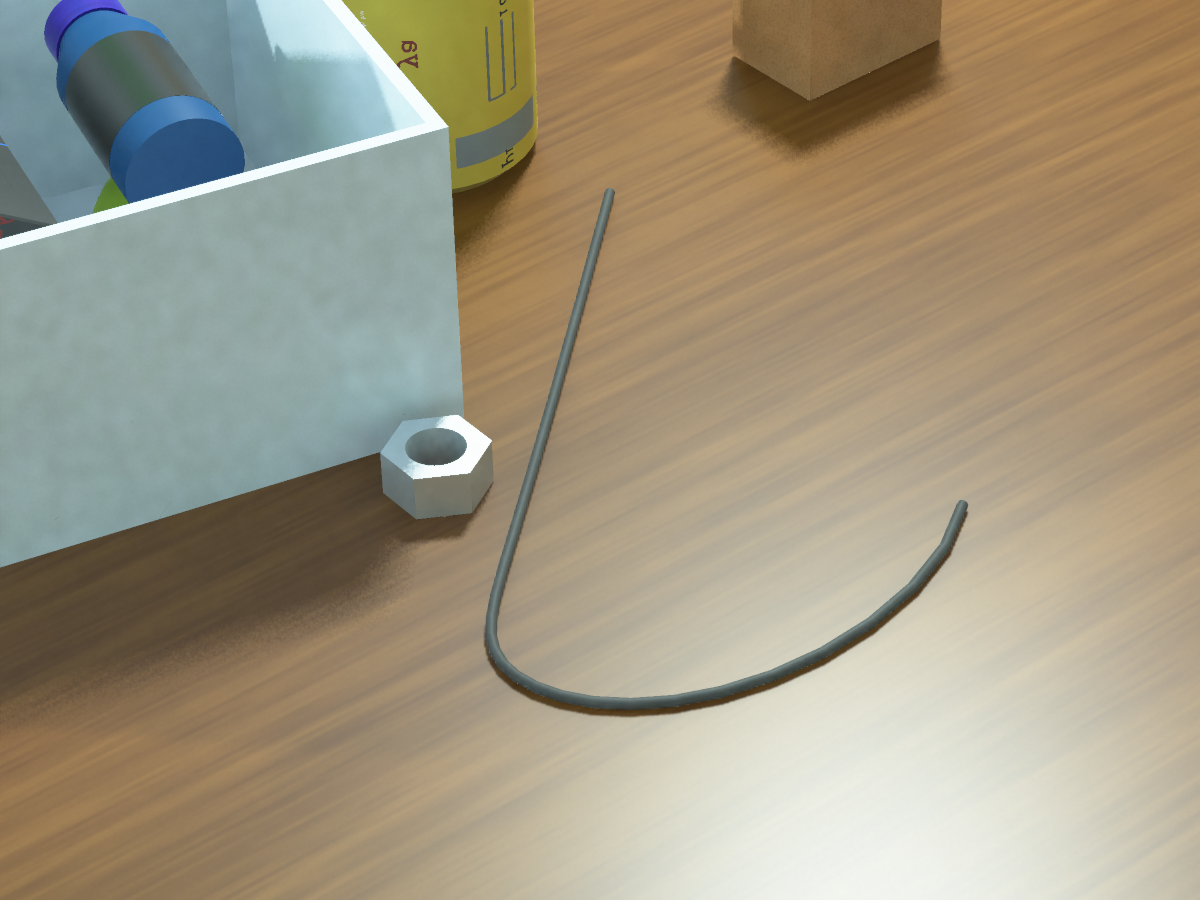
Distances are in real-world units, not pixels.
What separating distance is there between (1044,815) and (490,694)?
0.576ft

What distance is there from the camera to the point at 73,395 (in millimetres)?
1172

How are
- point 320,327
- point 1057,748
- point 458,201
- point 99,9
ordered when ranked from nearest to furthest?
point 1057,748 < point 320,327 < point 99,9 < point 458,201

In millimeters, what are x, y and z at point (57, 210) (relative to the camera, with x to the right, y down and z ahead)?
(-199, -88, 1356)

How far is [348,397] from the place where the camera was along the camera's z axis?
122.2 centimetres

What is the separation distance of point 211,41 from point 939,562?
357mm

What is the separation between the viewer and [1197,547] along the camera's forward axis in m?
1.192

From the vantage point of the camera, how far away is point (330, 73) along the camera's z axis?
49.56 inches

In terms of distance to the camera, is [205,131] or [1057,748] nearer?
[1057,748]

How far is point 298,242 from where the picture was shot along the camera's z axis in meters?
1.178

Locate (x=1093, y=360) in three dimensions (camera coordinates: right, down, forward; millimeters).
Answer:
(170, -31, 1274)

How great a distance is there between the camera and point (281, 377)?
1205 mm

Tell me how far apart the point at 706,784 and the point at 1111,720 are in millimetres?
127

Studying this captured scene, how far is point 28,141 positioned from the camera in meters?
1.346

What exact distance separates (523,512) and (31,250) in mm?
186

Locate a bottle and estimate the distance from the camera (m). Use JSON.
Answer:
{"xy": [137, 101], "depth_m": 1.224}

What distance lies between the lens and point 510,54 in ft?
4.395

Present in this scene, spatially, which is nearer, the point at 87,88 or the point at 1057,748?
the point at 1057,748
